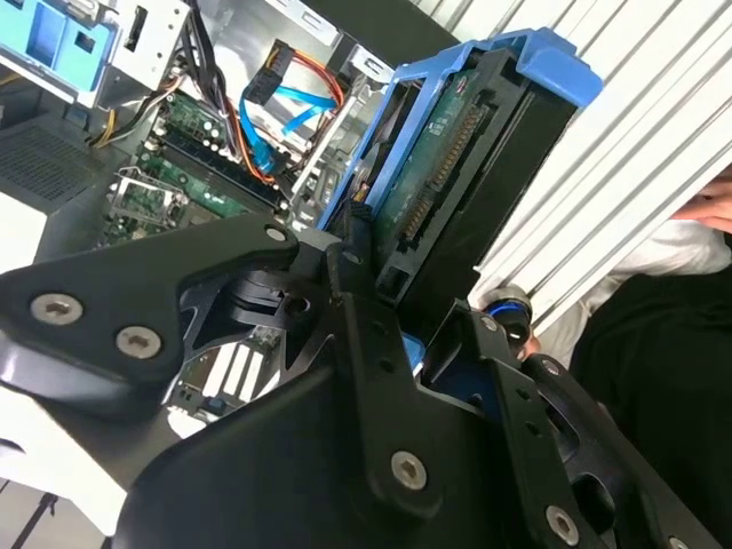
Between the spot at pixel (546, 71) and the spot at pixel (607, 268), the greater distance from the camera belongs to the spot at pixel (607, 268).
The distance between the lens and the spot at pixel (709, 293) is 74.0 cm.
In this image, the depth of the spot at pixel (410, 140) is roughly 14.6 cm.
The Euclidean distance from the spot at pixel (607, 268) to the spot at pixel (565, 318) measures 31.5 cm.
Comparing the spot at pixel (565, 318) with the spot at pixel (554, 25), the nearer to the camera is the spot at pixel (554, 25).
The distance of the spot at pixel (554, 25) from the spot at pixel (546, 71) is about 39.8 cm.
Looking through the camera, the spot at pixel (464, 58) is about 12.9 cm away.
